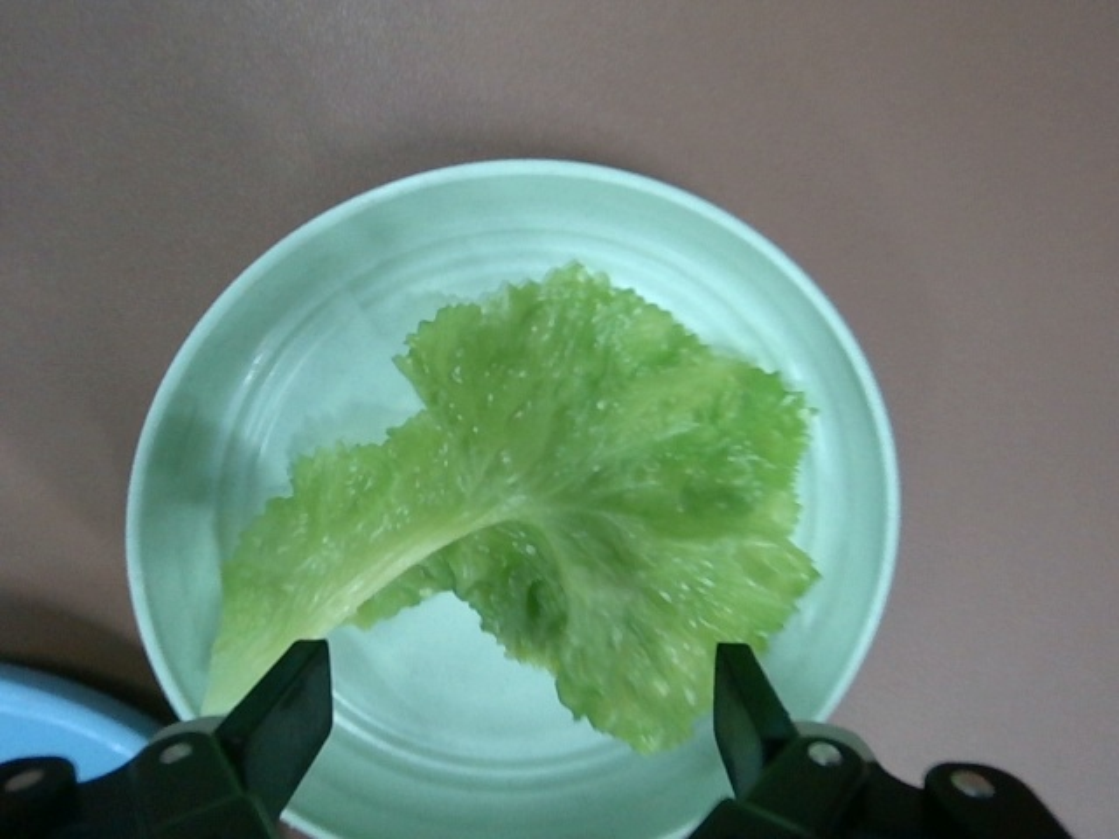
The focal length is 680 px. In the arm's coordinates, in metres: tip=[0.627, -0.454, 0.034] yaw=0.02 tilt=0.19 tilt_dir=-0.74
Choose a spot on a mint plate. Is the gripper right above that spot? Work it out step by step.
Mint plate: at (317, 350)
Going straight down, the gripper lands at: (514, 625)
Gap right in the image ≈ -0.046 m
Gap up in the image ≈ 0.079 m
Image right, in the arm's axes = (cos(yaw), sin(yaw)) = (cos(0.02), sin(0.02)) = (1.000, 0.020)
Image up, in the arm's axes = (-sin(yaw), cos(yaw)) = (-0.020, 1.000)
Move = gap right × image right + gap up × image up = -0.046 × (1.000, 0.020) + 0.079 × (-0.020, 1.000) = (-0.048, 0.078) m
Target = tip + move = (0.627, -0.454) + (-0.048, 0.078) = (0.579, -0.376) m
Distance to move = √((-0.048)² + 0.078²) = 0.092 m
Lined up (within 0.02 m)? 0.092 ≥ 0.02, so no
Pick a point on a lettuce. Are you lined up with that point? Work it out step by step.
Lettuce: at (560, 492)
Going straight down, the gripper lands at: (514, 625)
Gap right in the image ≈ 0.013 m
Gap up in the image ≈ 0.042 m
Image right, in the arm's axes = (cos(yaw), sin(yaw)) = (cos(0.02), sin(0.02)) = (1.000, 0.020)
Image up, in the arm's axes = (-sin(yaw), cos(yaw)) = (-0.020, 1.000)
Move = gap right × image right + gap up × image up = 0.013 × (1.000, 0.020) + 0.042 × (-0.020, 1.000) = (0.012, 0.042) m
Target = tip + move = (0.627, -0.454) + (0.012, 0.042) = (0.639, -0.412) m
Distance to move = √(0.012² + 0.042²) = 0.044 m
Lined up (within 0.02 m)? 0.044 ≥ 0.02, so no
